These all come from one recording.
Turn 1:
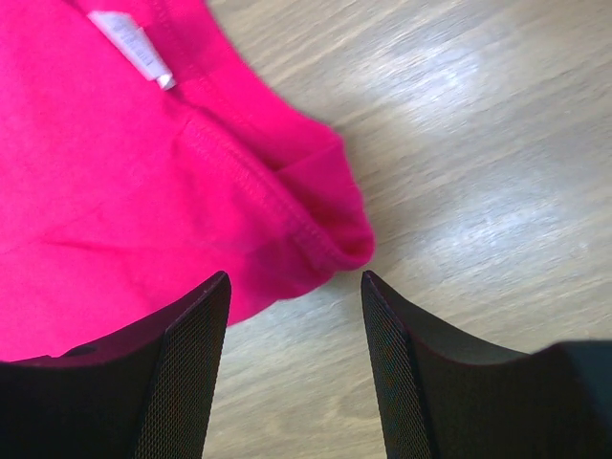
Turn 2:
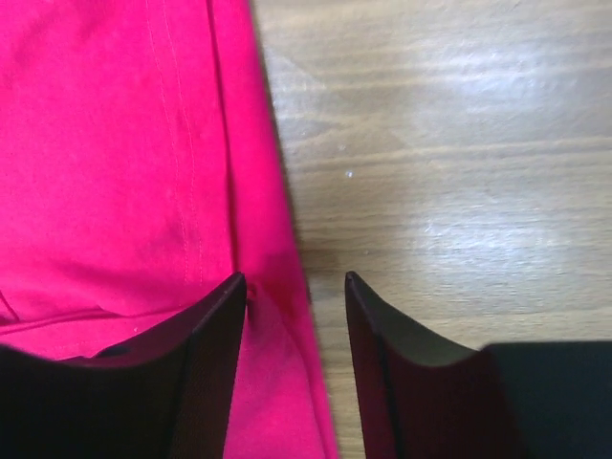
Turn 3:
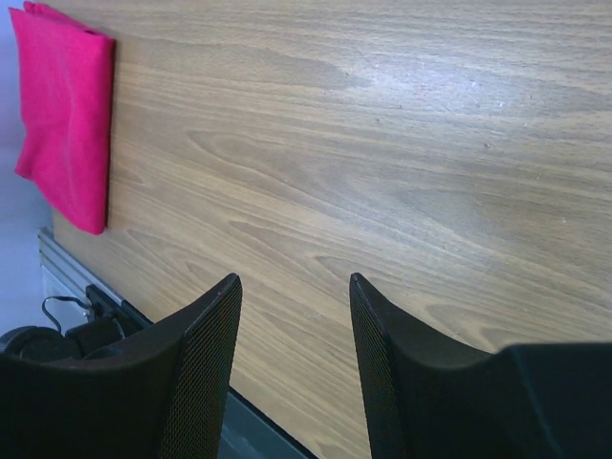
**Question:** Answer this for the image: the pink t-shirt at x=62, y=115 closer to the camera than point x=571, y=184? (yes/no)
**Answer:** No

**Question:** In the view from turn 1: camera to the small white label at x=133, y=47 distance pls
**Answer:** Estimated at 5.6 inches.

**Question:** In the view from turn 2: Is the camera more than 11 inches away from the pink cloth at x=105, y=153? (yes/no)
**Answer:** No

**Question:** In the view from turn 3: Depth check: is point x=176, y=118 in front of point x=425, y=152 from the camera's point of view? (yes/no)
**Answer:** No

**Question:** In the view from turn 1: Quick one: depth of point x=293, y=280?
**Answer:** 6.6 inches, roughly.

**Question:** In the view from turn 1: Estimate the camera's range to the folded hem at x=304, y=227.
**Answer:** The folded hem at x=304, y=227 sits about 6.0 inches away.

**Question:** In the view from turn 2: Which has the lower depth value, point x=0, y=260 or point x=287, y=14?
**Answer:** Pretty sure it's point x=287, y=14.

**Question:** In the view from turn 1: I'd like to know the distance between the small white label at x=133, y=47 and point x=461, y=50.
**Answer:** That's roughly 4.9 inches.

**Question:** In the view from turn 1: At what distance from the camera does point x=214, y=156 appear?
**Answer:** Its depth is about 6.1 inches.

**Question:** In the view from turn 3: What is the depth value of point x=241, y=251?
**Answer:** 13.5 inches.

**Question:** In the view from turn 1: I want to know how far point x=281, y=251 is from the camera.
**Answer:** Maybe 6.4 inches.

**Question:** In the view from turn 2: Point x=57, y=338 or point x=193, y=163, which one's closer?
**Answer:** I'd say point x=193, y=163.

